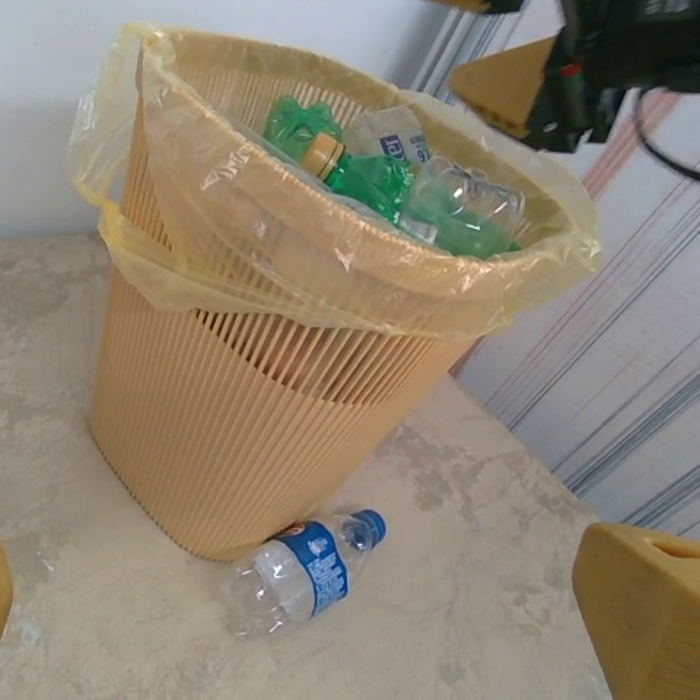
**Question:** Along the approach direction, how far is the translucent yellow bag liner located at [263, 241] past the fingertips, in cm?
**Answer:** 17.6 centimeters.

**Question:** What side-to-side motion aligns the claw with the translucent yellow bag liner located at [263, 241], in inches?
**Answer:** From here, 0.4 inches to the left.

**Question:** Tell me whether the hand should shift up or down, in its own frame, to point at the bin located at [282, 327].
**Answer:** In gripper coordinates, pointing straight at the bin located at [282, 327] requires the gripper to move down.

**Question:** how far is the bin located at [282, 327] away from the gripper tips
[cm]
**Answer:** That's about 19.1 centimeters.

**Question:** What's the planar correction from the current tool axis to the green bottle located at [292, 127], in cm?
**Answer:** You'd move 0.4 centimeters to the right and 3.5 centimeters up.

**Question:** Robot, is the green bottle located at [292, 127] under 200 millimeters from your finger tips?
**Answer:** no

